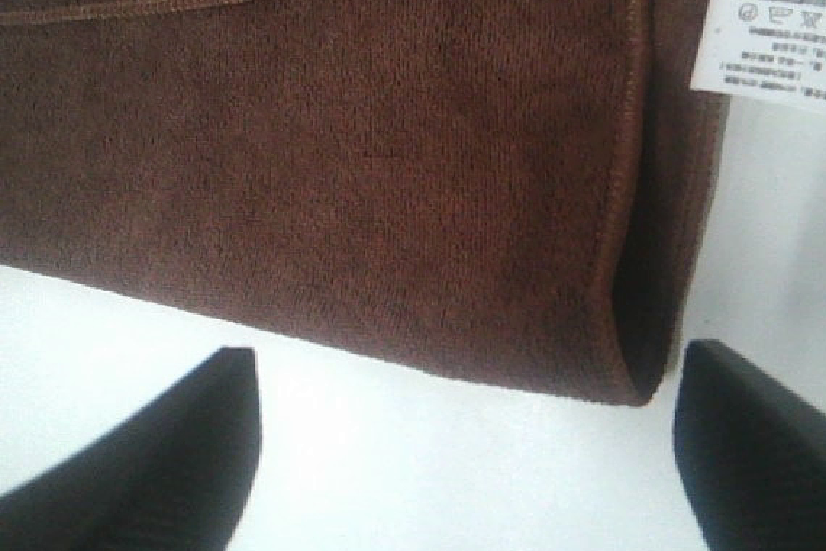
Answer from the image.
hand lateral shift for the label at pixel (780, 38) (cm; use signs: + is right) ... +4.8
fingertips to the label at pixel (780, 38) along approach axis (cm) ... 0.9
